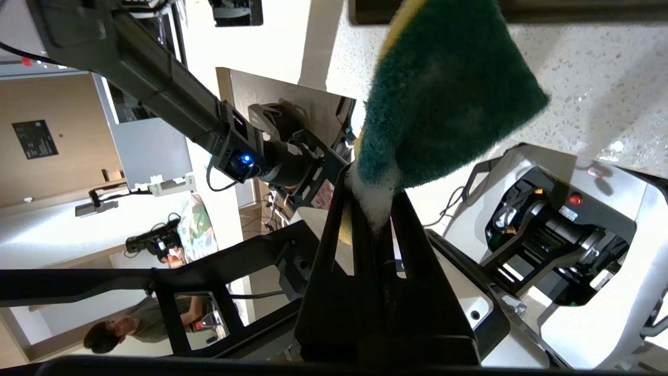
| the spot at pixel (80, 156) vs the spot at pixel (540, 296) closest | the spot at pixel (540, 296) |
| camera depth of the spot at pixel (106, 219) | 3.1 m |
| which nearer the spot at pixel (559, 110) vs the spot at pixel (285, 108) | the spot at pixel (559, 110) |
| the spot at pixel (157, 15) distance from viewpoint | 1.1 m |
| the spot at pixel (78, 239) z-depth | 2.9 m |
